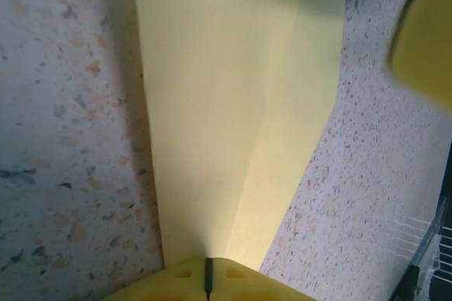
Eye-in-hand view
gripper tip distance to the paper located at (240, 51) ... 6.7 cm
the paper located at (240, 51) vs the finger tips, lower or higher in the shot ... higher
